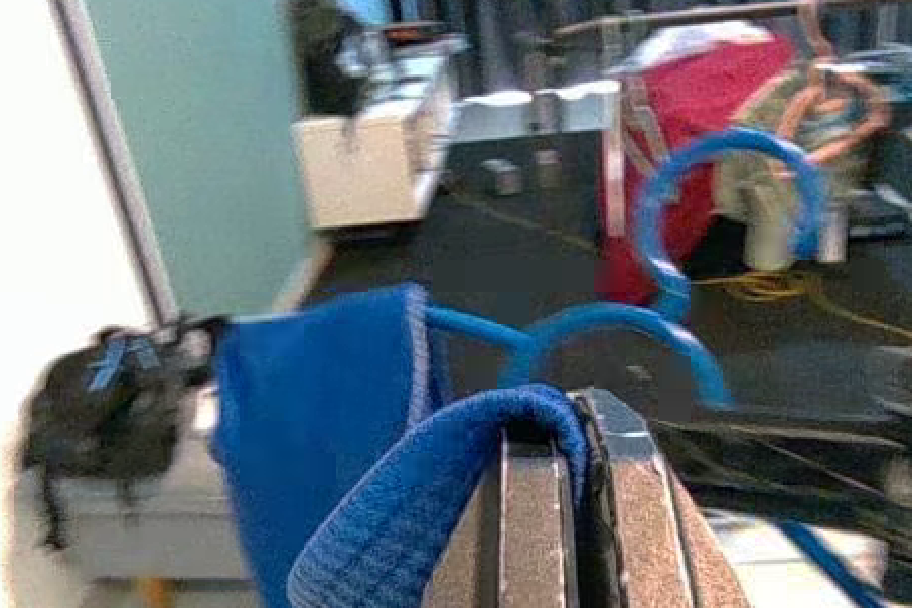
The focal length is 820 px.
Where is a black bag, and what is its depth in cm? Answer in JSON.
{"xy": [105, 405], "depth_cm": 105.9}
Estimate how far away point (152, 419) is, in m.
1.072
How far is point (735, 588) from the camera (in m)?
0.074
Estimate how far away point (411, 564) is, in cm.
10.7
